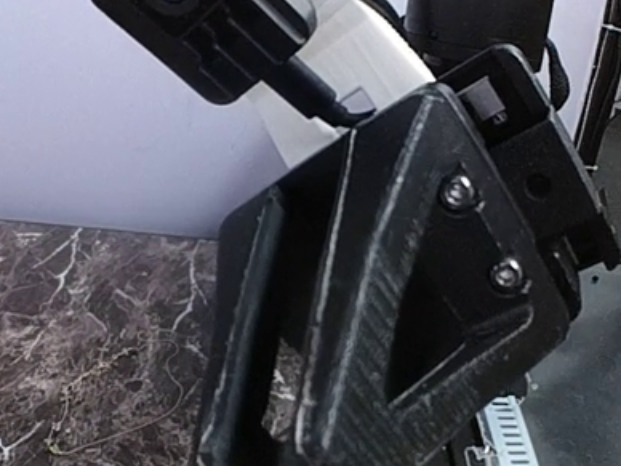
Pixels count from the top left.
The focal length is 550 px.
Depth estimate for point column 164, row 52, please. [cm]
12.7 cm
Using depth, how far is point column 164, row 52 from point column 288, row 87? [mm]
33 mm
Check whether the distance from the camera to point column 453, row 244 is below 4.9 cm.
no
